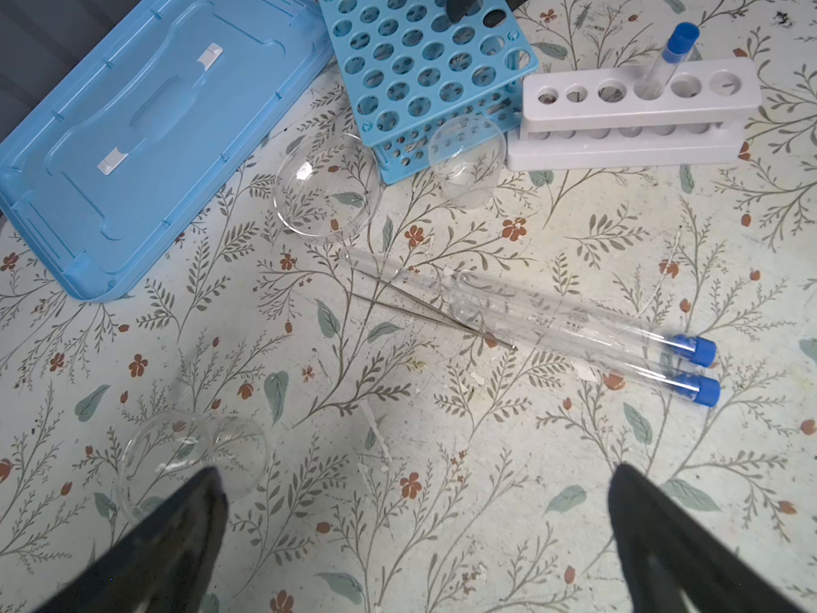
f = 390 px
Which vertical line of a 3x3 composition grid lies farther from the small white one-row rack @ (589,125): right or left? left
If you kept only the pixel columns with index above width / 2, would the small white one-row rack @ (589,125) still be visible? yes
